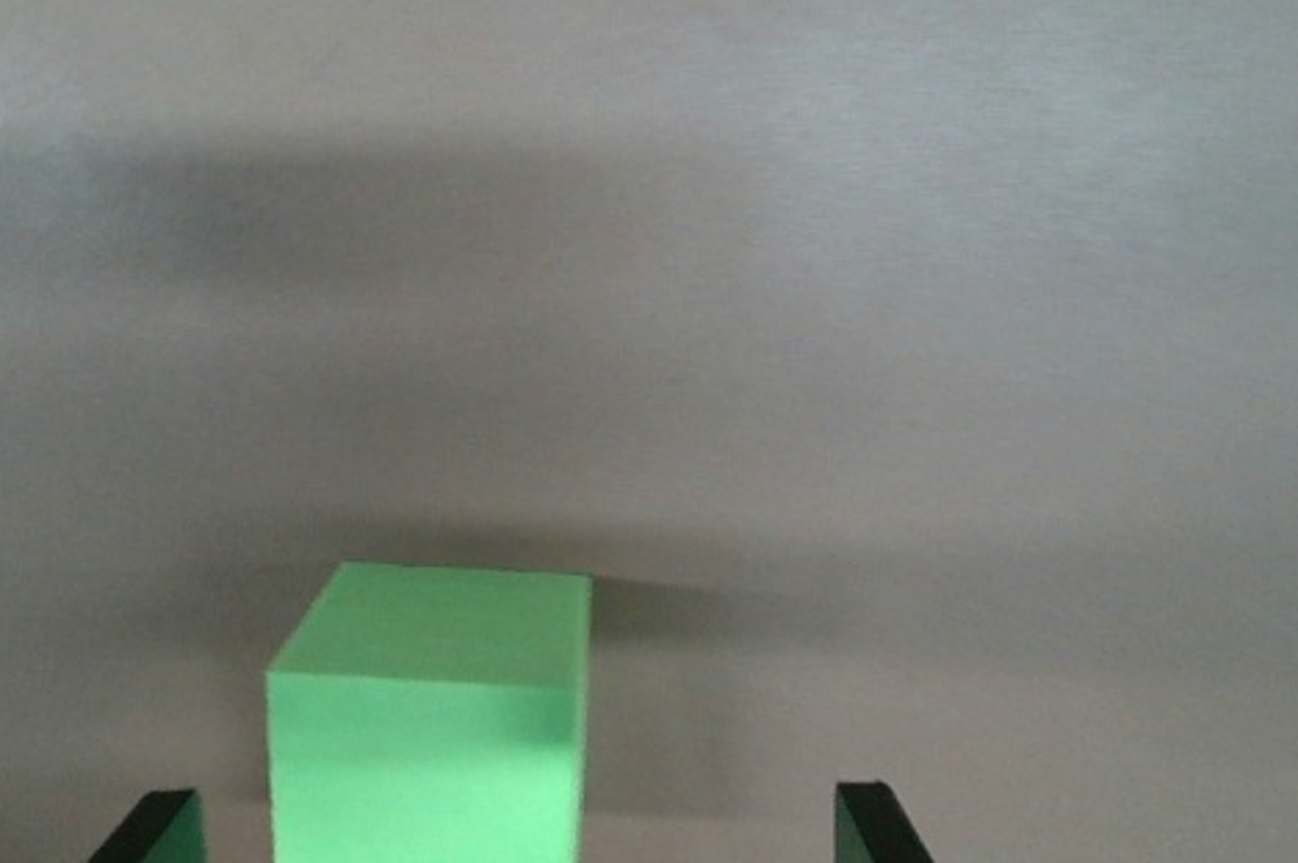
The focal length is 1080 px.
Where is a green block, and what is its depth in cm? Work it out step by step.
Location: (430, 684)
Edge pixels: (269, 753), (582, 765)
Apparent size = √((582 - 269)² + (765 - 753)²) = 313 px
Physical size ≈ 6.1 cm
Depth = focal length × physical size / apparent size = 1080 × 6.1 / 313 = 21.0 cm
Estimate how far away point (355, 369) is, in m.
0.253
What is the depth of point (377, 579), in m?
0.255
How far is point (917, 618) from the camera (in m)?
0.263
